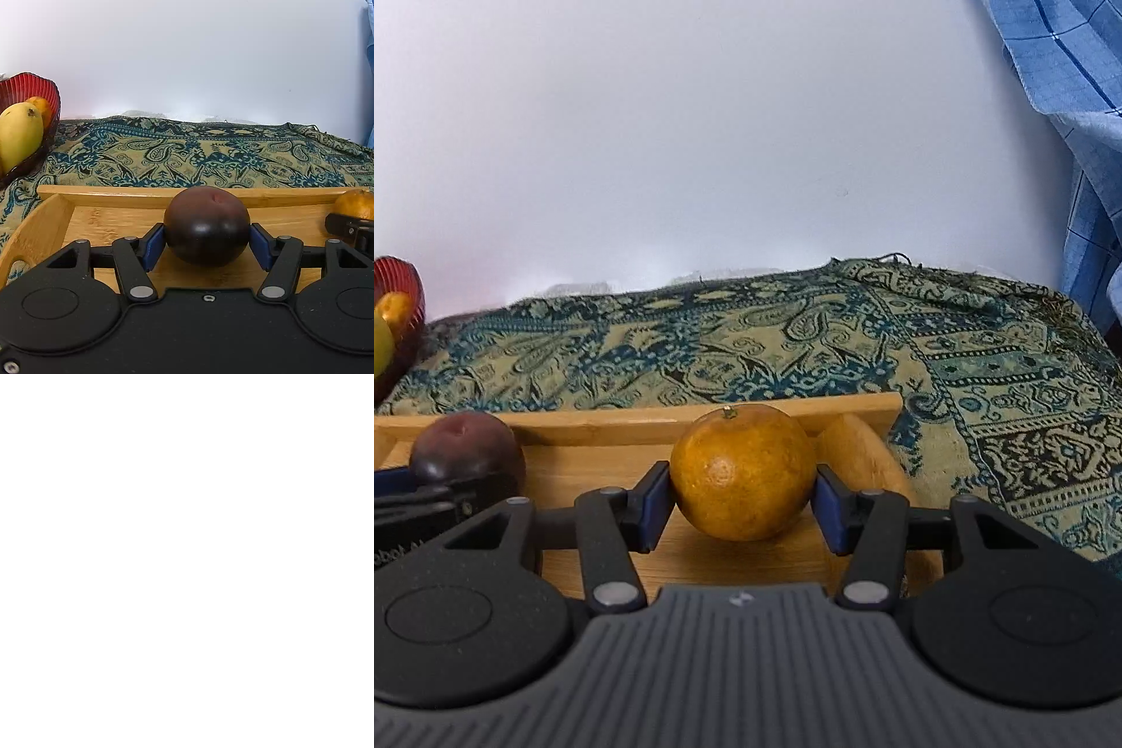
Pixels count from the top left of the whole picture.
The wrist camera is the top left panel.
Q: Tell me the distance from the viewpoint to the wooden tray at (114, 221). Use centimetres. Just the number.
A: 18.4
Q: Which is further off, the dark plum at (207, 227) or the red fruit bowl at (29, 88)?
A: red fruit bowl
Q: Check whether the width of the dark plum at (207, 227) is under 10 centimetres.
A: yes
